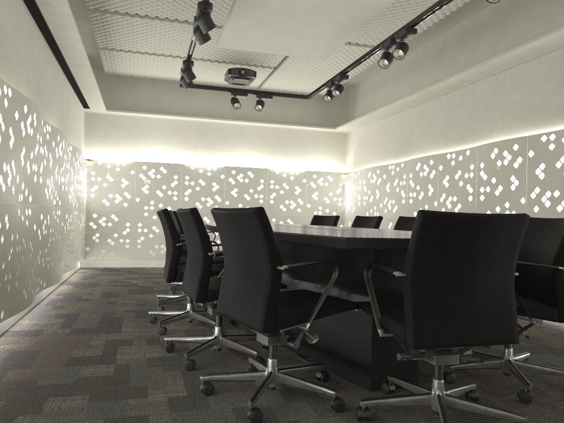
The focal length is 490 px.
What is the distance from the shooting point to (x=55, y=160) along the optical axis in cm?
402

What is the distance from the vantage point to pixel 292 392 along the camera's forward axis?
201 cm

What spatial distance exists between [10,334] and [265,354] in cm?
152

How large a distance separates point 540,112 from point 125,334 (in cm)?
341

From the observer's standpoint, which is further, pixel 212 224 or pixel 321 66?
pixel 321 66

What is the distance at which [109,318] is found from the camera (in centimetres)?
334

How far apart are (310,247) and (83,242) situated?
4.57m

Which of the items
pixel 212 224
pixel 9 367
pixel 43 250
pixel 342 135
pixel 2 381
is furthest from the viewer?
pixel 342 135

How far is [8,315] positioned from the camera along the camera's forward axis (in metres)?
2.76

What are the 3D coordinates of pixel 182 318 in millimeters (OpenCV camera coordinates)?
(-629, 674, 3090)

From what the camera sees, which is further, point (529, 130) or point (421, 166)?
point (421, 166)

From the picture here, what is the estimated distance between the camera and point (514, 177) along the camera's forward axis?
403 centimetres

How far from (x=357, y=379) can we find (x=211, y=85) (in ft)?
18.1

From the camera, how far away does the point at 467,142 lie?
4622 millimetres

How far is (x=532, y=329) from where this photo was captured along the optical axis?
335 centimetres

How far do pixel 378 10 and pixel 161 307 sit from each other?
8.50 feet

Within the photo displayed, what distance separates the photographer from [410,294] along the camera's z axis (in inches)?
62.4

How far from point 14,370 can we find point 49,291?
2.26 metres

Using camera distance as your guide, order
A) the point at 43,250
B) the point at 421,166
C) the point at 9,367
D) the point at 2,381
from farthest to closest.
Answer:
the point at 421,166, the point at 43,250, the point at 9,367, the point at 2,381

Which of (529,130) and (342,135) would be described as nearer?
(529,130)

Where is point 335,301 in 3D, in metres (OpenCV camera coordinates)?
(0.22, 0.36, 1.97)

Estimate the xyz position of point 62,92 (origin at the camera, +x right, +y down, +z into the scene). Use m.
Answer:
(-2.08, -1.13, 4.63)

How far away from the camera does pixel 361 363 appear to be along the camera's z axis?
2104 mm
